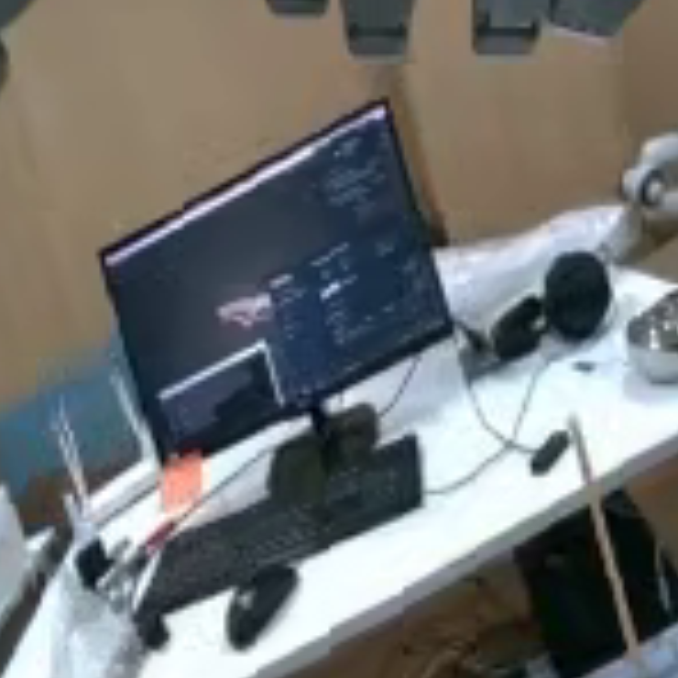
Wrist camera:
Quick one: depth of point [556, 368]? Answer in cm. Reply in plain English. Around 100 centimeters.
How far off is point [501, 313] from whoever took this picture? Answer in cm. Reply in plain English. It's roughly 116 centimeters from the lens.
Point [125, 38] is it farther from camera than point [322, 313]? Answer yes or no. yes
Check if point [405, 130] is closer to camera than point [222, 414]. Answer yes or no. no
